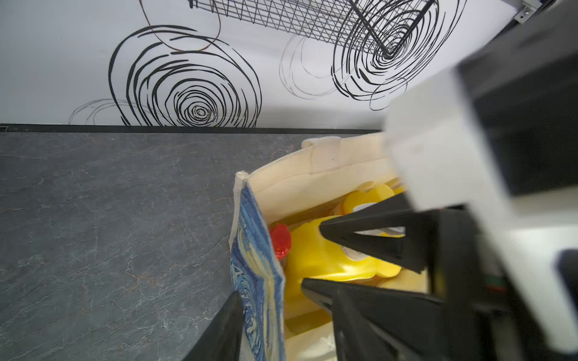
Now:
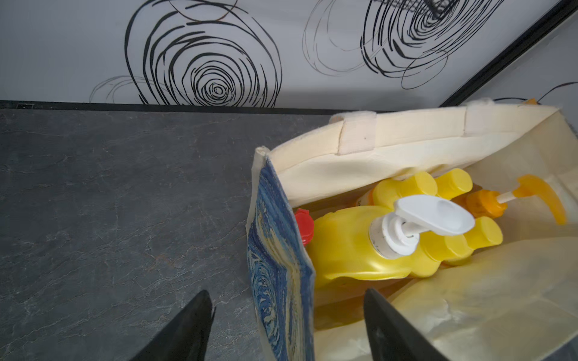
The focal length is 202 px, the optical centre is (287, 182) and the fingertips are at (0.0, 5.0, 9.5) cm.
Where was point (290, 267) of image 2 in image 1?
[266, 277]
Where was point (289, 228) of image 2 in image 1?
[264, 242]
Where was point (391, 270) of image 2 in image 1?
[359, 271]
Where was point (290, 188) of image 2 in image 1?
[270, 204]
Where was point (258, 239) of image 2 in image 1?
[239, 253]
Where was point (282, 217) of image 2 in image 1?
[259, 232]
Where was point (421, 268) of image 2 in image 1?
[385, 269]
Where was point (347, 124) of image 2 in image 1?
[316, 148]
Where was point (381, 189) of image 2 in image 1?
[350, 201]
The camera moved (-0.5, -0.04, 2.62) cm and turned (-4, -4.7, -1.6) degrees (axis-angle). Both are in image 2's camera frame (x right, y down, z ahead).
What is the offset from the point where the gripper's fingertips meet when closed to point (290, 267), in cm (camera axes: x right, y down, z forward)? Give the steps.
Match in image 1: (266, 277)
Lens distortion: small, but non-square pixels can throw off triangulation
Depth by eye ≈ 12.9 cm
Right of the camera ≈ 0.2 cm
Down from the camera ≈ 5.1 cm
From the fingertips = (right, down, depth) − fingertips = (0.2, 5.1, 12.9) − (0.0, 5.0, 9.5) = (0.2, 0.1, 3.4) cm
Would closing now pinch that exact spot? no
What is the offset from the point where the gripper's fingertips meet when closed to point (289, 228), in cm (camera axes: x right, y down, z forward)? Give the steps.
Match in image 1: (264, 242)
Lens distortion: small
With the camera's turn undone = (264, 242) rotated by (4, 4.7, 1.6) degrees = (280, 226)
Disparity in x = 280 − 289 = -9 px, too small to triangulate
Depth by eye ≈ 12.4 cm
Right of the camera = (x − centre x) × depth ÷ focal length = (289 − 287) × 12.4 ÷ 202 = 0.1 cm
Down from the camera = (y − centre y) × depth ÷ focal length = (228 − 182) × 12.4 ÷ 202 = 2.8 cm
From the fingertips = (right, down, depth) − fingertips = (0.1, 2.8, 12.4) − (0.0, 5.0, 9.5) = (0.1, -2.2, 2.9) cm
Would closing now pinch that exact spot? no
